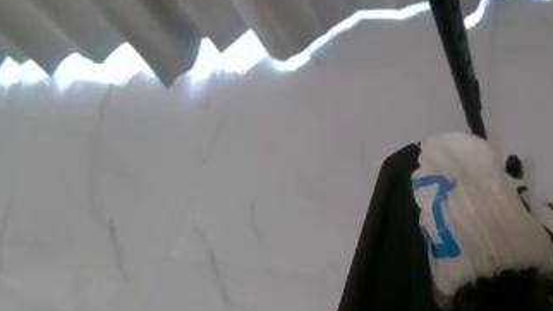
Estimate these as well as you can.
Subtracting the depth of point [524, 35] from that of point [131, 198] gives 0.27m.
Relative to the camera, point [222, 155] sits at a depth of 1.62m.
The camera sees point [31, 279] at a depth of 1.66m.
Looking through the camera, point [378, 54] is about 1.58m away.
